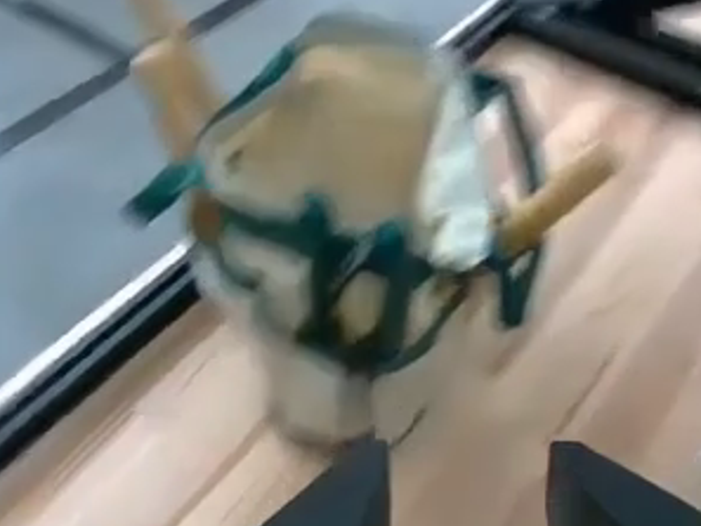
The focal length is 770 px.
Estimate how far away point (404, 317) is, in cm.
32.5
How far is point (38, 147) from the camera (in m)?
1.861
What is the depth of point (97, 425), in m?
0.423
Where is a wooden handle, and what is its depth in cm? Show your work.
Position in the image: (586, 173)
Edge pixels: (501, 246), (609, 151)
Apparent size = √((609 - 501)² + (246 - 151)²) = 144 px
True size ≈ 6.1 cm
Distance from the camera = focal length · true size / apparent size = 770 · 6.1 / 144 = 32.6 cm
